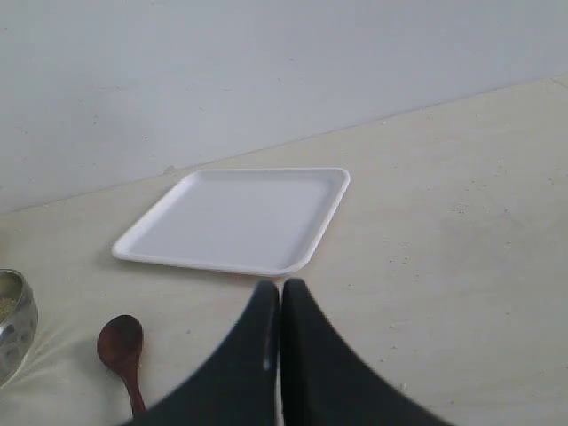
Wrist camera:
**left or right: which way should the round metal bowl at [19, 326] move to be centred horizontally in the shot?
[A] left
[B] right**
B

**camera frame: the location of the round metal bowl at [19, 326] relative to the spoon at [121, 337], as left/right, up/down, forward/back distances?
[A] right 9 centimeters, up 1 centimeter, forward 0 centimeters
[B] left 9 centimeters, up 1 centimeter, forward 0 centimeters**
B

